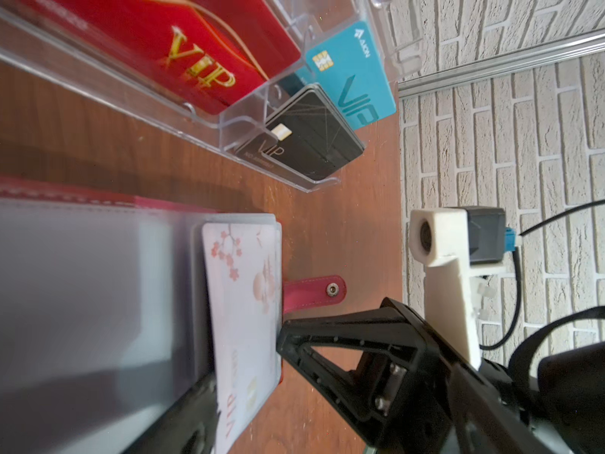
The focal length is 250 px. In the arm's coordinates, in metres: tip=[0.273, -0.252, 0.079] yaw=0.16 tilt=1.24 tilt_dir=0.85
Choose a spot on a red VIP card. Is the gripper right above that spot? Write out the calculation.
Red VIP card: pixel (211, 48)
Spot straight below the gripper: (233, 368)
Gap right in the image ≈ -0.037 m
Gap up in the image ≈ 0.113 m
Image right, in the arm's axes = (cos(yaw), sin(yaw)) = (cos(0.16), sin(0.16)) = (0.987, 0.159)
Image up, in the arm's axes = (-sin(yaw), cos(yaw)) = (-0.159, 0.987)
Move = gap right × image right + gap up × image up = -0.037 × (0.987, 0.159) + 0.113 × (-0.159, 0.987) = (-0.054, 0.106) m
Target = tip + move = (0.273, -0.252) + (-0.054, 0.106) = (0.219, -0.146) m
Distance to move = √((-0.054)² + 0.106²) = 0.119 m
Lined up (within 0.02 m)? 0.119 ≥ 0.02, so no
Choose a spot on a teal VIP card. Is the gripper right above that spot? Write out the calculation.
Teal VIP card: pixel (345, 63)
Spot straight below the gripper: (233, 368)
Gap right in the image ≈ 0.019 m
Gap up in the image ≈ 0.144 m
Image right, in the arm's axes = (cos(yaw), sin(yaw)) = (cos(0.16), sin(0.16)) = (0.987, 0.159)
Image up, in the arm's axes = (-sin(yaw), cos(yaw)) = (-0.159, 0.987)
Move = gap right × image right + gap up × image up = 0.019 × (0.987, 0.159) + 0.144 × (-0.159, 0.987) = (-0.004, 0.145) m
Target = tip + move = (0.273, -0.252) + (-0.004, 0.145) = (0.269, -0.107) m
Distance to move = √((-0.004)² + 0.145²) = 0.145 m
Lined up (within 0.02 m)? 0.145 ≥ 0.02, so no
